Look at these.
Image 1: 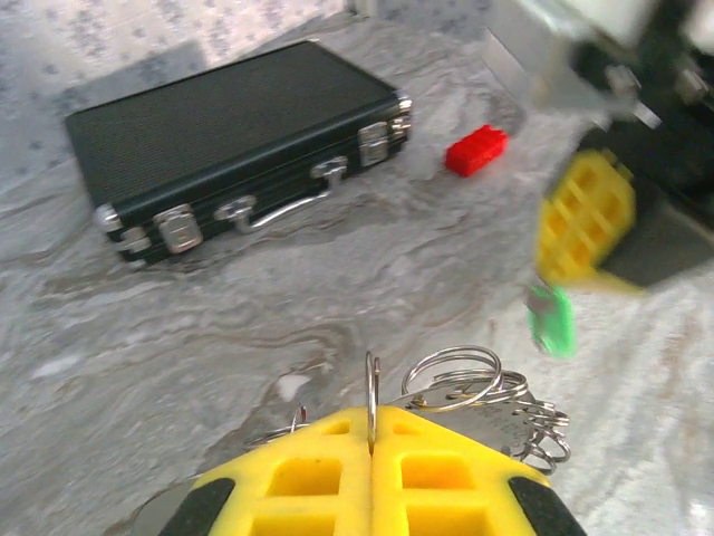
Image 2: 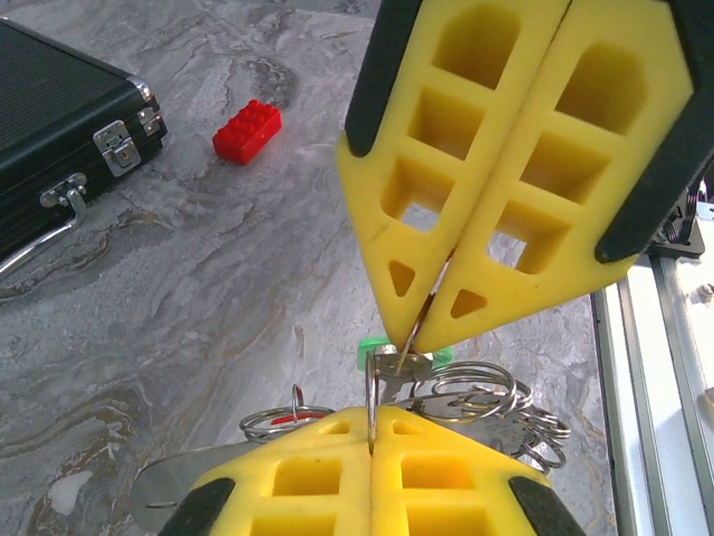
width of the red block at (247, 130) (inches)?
1.4

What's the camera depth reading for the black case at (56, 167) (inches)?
12.2

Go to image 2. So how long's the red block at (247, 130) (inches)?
2.7

